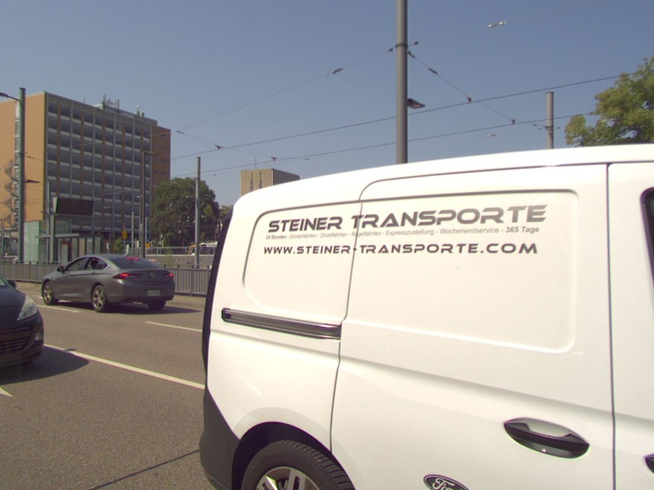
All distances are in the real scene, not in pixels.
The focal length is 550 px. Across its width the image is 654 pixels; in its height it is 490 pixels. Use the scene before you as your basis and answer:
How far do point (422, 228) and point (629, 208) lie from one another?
621mm

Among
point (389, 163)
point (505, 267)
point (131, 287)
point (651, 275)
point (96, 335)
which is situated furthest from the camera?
point (131, 287)

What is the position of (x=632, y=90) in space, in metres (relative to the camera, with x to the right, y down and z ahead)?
(0.87, -0.43, 1.65)

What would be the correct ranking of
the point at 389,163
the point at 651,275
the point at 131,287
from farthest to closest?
the point at 131,287, the point at 389,163, the point at 651,275

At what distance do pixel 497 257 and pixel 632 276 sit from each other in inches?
14.2

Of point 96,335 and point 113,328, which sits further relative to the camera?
point 113,328

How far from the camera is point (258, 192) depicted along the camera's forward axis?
2638 mm

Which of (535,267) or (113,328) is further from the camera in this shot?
(113,328)

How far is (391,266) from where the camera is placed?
1.97 meters

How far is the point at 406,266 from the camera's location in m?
2.07

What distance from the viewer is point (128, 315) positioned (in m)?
12.4

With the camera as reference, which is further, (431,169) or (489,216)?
(431,169)

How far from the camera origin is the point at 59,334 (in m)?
9.43

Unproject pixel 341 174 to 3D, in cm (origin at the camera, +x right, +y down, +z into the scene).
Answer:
(6, -29, 236)

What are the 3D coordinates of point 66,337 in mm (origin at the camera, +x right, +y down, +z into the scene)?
(-4475, 1550, 9213)

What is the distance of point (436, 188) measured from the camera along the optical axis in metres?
2.01

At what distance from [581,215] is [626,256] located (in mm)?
187

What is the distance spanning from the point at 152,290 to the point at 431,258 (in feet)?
36.4

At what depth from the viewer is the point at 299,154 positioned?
2.50 metres

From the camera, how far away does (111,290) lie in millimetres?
12976

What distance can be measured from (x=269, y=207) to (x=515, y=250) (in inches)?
47.6

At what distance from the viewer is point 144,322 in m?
11.7

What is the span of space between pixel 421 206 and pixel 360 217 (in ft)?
1.17
